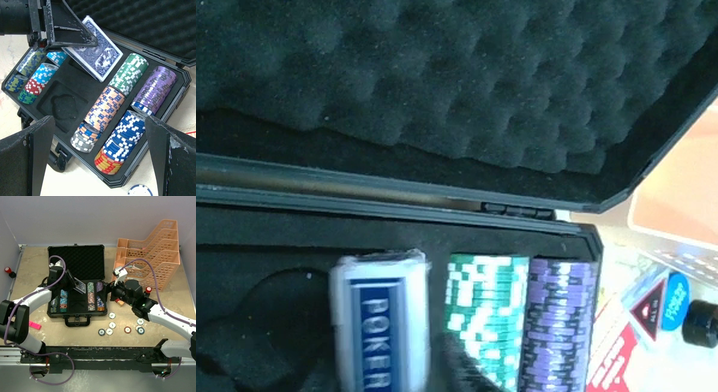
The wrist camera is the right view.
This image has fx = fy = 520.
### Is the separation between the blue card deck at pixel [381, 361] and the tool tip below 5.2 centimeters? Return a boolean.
true

